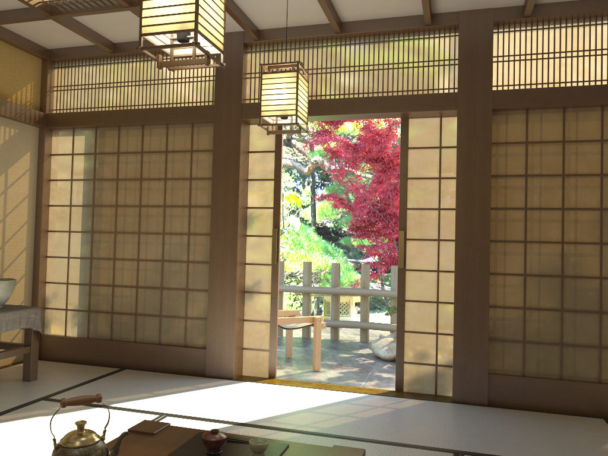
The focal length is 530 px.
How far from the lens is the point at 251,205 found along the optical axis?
4.70 m

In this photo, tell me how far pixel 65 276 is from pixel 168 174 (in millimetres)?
1455

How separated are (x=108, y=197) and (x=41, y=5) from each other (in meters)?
1.70

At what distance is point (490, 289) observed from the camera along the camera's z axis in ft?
13.2

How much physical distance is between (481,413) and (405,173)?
74.9 inches

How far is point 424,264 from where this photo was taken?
14.0 feet

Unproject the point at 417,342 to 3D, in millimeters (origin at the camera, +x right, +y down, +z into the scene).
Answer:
(915, 924, 4259)

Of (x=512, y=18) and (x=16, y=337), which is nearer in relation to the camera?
(x=512, y=18)

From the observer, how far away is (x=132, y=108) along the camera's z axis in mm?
4941

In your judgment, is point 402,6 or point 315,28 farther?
point 315,28

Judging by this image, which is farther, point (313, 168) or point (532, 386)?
point (313, 168)

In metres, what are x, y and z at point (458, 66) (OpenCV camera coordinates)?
(1.19, -1.24, 4.05)

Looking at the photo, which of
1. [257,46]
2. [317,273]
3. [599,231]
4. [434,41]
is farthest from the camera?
[317,273]

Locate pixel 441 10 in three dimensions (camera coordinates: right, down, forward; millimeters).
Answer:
(1064, -1680, 4076)

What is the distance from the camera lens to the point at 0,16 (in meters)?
4.28

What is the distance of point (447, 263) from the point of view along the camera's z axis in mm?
4216

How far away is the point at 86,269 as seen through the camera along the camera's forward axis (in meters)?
5.01

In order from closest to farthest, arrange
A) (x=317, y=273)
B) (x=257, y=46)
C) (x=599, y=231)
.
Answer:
(x=599, y=231) < (x=257, y=46) < (x=317, y=273)

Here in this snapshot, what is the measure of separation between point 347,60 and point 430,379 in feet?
8.84

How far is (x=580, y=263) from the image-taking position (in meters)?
3.85

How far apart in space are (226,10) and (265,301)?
239cm

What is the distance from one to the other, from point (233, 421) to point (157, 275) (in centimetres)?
185

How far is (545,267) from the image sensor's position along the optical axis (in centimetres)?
391
